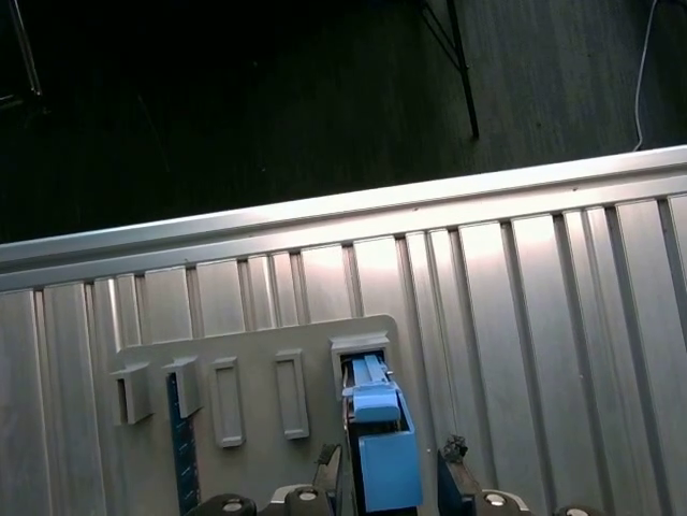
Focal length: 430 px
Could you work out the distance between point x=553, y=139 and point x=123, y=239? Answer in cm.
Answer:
104.4 cm or so.
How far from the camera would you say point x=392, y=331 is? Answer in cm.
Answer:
It's roughly 30.3 cm from the lens.
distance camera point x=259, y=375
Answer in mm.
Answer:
Maybe 298 mm.
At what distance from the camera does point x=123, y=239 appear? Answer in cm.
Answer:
30.6 cm.
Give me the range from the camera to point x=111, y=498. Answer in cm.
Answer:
It's 30.3 cm away.
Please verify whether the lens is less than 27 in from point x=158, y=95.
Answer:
No
